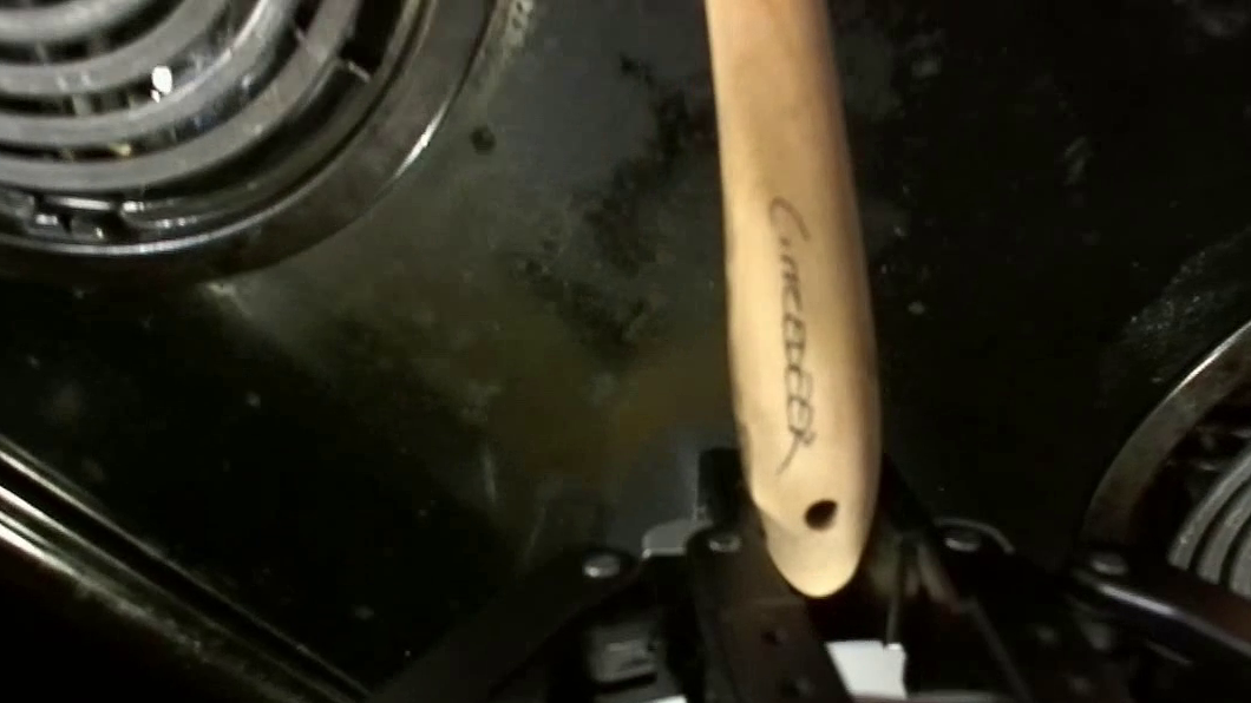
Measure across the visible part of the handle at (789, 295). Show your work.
Physical size ≈ 2.2 cm
Edges: (728, 300), (867, 290)
Size in pixels = √((867 - 728)² + (300 - 290)²) = 139 px
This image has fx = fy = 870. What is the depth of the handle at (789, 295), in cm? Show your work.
Distance = focal length · physical size / size in pixels = 870 · 2.2 / 139 = 13.8 cm
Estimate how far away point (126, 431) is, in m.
0.28
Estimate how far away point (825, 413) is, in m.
0.14
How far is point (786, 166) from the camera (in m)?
0.13
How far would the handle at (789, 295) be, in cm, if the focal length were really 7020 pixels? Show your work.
Distance = focal length · physical size / size in pixels = 7020 · 2.2 / 139 = 111.1 cm
